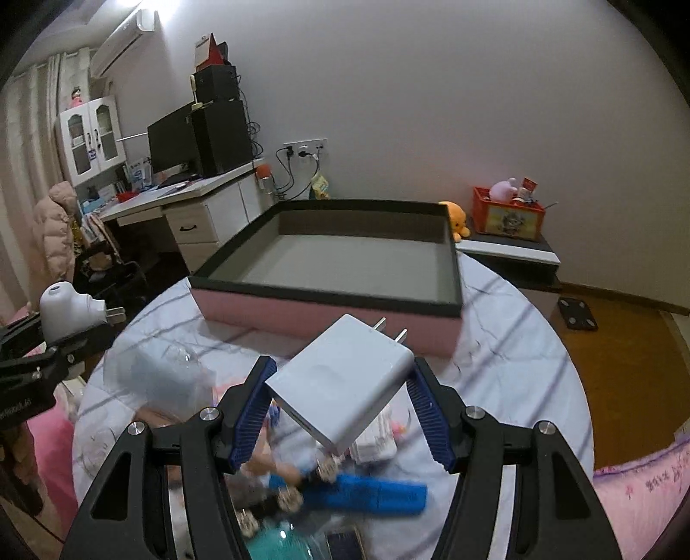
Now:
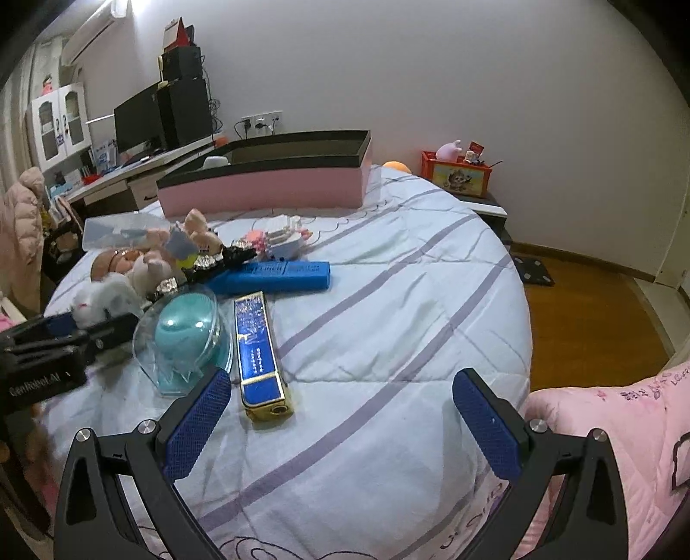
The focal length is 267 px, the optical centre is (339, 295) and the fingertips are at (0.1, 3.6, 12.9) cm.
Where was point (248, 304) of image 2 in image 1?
[341, 540]
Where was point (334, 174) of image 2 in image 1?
[428, 325]
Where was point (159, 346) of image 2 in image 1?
out of view
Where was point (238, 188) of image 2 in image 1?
[299, 319]
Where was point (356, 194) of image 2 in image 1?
[451, 344]
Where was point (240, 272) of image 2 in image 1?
[326, 492]
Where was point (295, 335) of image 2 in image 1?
out of view
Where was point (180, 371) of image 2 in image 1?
out of view
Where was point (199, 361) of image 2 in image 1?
out of view
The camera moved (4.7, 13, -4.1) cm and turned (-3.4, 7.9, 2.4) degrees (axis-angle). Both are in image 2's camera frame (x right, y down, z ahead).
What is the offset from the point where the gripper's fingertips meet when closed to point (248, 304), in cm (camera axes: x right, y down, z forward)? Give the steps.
In image 1: (341, 540)
Lens distortion: too large to triangulate
Estimated depth ≈ 15.2 cm
Right of the camera ≈ -5.5 cm
Down from the camera ≈ 0.6 cm
From the fingertips = (right, down, depth) − fingertips = (-5.5, 0.6, 15.2) − (0.1, 3.6, 12.9) = (-5.6, -3.0, 2.3) cm
Between the fingers? no
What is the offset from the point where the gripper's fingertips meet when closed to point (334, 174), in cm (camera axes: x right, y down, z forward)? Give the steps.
In image 1: (428, 325)
Lens distortion: too large to triangulate
Estimated depth ≈ 24.9 cm
Right of the camera ≈ -0.5 cm
Down from the camera ≈ -12.2 cm
From the fingertips = (right, down, depth) − fingertips = (-0.5, -12.2, 24.9) − (0.1, 3.6, 12.9) = (-0.6, -15.8, 12.0) cm
Between the fingers? no
